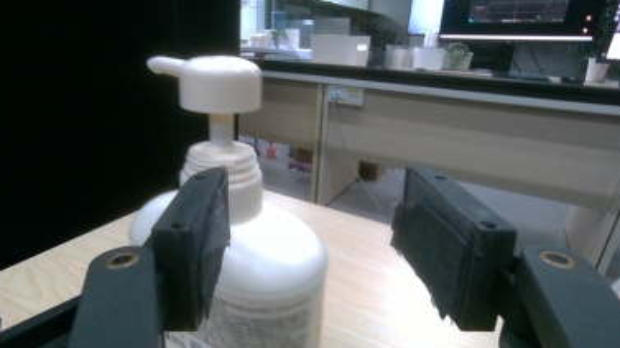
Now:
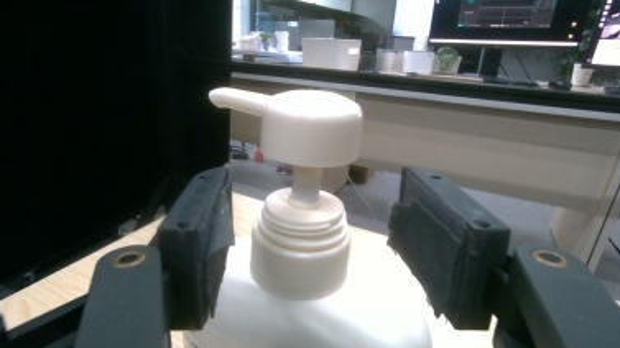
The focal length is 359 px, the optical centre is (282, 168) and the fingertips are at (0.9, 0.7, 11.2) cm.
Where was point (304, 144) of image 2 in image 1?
[211, 94]
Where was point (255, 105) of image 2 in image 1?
[176, 67]
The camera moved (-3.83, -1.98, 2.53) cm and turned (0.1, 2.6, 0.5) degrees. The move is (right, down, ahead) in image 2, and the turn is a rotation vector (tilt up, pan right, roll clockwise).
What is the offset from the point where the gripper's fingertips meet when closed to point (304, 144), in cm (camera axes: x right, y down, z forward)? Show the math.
Match in image 1: (211, 94)
Lens distortion: small
Corrected for the turn = (211, 94) rotated by (-0.1, -2.6, -0.5) degrees = (193, 95)
Disparity in x = 193 - 304 = -111 px
Pixels from centre = 193 - 282 = -89 px
Depth = (focal length * move right - pixels from centre * move ahead) / disparity = (359 * (-3.83) - (-89) * 2.53) / (-111) = (-1374.97 - (-225.17)) / (-111) = -1149.8 / (-111) = 10.4 cm
Right of the camera = (x - centre x) * depth / focal length = (304 - 282) * 10.4 / 359 = 0.6 cm
Down from the camera = (y - centre y) * depth / focal length = (144 - 168) * 10.4 / 359 = -0.7 cm
From the fingertips = (right, down, depth) - fingertips = (0.6, -0.7, 10.4) - (0.9, 0.7, 11.2) = (-0.3, -1.4, -0.8) cm
Would closing now pinch that exact spot? maybe
